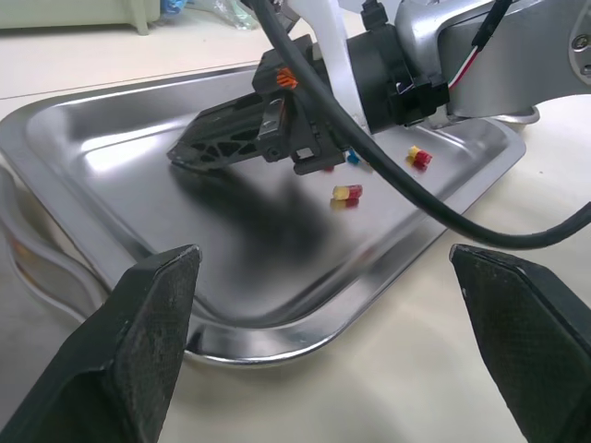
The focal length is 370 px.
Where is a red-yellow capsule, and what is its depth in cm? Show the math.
Pixel: (342, 193)
Opposite edges: (332, 193), (362, 191)
Apparent span = √((362 - 332)² + (193 - 191)²) = 30 px
True span ≈ 1.8 cm
Distance = focal length × true span / apparent span = 370 × 1.8 / 30 = 22.2 cm
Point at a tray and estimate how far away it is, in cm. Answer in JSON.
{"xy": [294, 268], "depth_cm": 16.7}
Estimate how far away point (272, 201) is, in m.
0.204
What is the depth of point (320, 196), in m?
0.216
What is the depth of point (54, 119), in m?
0.195
